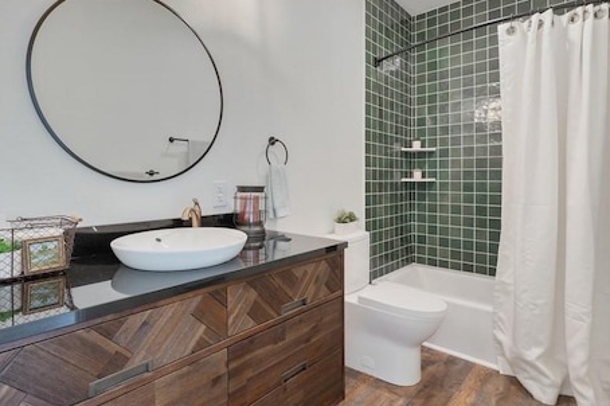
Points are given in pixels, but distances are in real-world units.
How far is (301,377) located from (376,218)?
1.63 m

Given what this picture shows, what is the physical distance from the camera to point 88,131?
3.85 ft

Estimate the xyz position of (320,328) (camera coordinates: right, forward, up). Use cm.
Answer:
(5, 138, -48)

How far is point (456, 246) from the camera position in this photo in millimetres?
3010

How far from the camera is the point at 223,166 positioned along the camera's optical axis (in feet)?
5.31

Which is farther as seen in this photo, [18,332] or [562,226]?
[562,226]

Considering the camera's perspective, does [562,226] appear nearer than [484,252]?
Yes

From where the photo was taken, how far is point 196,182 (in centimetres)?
151

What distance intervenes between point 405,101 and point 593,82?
1.39 meters

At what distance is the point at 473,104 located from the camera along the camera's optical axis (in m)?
2.84

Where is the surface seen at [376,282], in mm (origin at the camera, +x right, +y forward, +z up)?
(519, 2599, -578)

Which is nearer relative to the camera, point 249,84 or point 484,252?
point 249,84

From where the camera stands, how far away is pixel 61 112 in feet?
3.62

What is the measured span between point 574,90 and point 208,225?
214 centimetres

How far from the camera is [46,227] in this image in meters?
0.96

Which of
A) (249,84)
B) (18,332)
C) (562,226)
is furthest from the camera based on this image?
(562,226)

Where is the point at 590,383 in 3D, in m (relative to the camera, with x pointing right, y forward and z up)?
(1.46, 1.90, -0.92)

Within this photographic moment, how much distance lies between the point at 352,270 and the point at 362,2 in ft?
6.44

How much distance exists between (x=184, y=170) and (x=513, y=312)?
2082 mm

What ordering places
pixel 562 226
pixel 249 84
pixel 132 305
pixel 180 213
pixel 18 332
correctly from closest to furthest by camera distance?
pixel 18 332 < pixel 132 305 < pixel 180 213 < pixel 249 84 < pixel 562 226

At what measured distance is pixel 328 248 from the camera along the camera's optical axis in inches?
54.5

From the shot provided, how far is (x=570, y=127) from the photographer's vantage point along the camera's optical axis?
200 cm

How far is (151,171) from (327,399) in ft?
3.84
